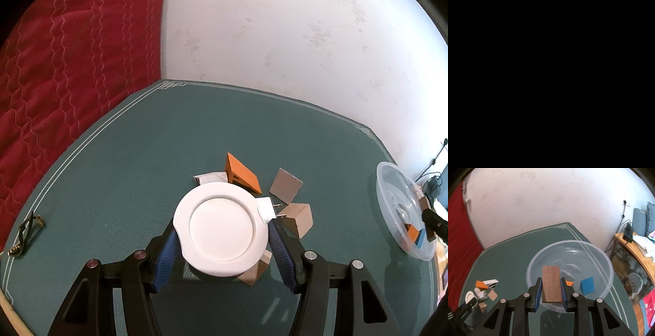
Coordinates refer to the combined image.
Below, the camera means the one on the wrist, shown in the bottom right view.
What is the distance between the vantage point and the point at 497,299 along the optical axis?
181 millimetres

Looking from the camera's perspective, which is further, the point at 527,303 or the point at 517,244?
the point at 517,244

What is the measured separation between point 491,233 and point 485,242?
136mm

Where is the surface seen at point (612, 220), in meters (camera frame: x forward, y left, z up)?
(0.470, -0.512, 0.325)

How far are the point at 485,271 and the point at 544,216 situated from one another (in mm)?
473

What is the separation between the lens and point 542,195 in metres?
0.37

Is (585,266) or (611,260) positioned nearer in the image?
(585,266)

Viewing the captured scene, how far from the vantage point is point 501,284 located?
0.22m

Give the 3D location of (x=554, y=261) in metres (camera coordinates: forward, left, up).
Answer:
(0.249, -0.006, -0.009)

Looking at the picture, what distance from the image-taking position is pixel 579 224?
506mm

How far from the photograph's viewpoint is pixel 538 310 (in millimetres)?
150

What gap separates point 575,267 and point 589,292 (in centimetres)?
8.2

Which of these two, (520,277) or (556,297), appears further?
(520,277)

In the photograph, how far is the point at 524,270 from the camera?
0.25 metres

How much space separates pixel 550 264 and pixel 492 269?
0.895ft

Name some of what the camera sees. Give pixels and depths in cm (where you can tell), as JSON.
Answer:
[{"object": "blue block", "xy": [588, 286], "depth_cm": 15.6}, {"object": "dark wooden block", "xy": [551, 283], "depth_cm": 11.0}, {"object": "clear plastic bowl", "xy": [608, 271]}, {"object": "orange block", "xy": [569, 282], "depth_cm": 17.3}, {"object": "wooden side table", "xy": [635, 248]}]

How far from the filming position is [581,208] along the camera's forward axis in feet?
1.42

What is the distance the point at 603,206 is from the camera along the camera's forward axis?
1.336 ft
